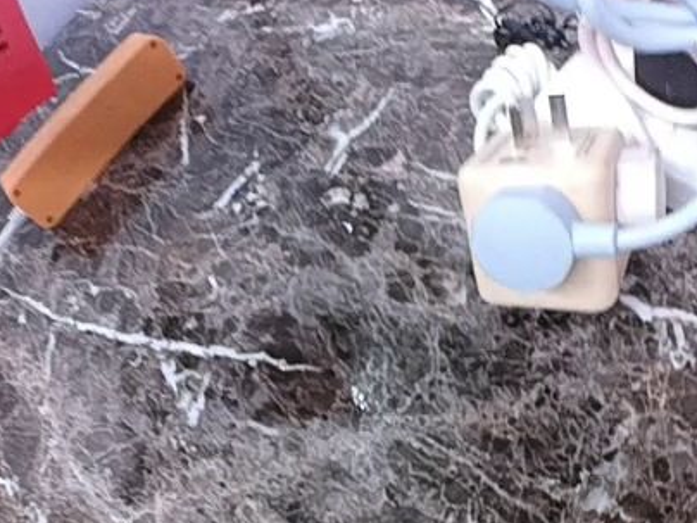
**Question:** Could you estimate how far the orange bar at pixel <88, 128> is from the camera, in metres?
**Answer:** Roughly 0.390 metres from the viewpoint.

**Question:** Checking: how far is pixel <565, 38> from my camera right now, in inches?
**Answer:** Around 11.5 inches.

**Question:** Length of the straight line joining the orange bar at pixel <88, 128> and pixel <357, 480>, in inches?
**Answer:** Approximately 12.1 inches.

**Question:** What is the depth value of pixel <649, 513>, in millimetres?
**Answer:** Looks like 191 millimetres.

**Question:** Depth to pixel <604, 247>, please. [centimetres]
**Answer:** Around 17.5 centimetres.

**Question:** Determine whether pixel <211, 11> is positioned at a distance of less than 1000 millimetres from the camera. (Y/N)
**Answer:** Y

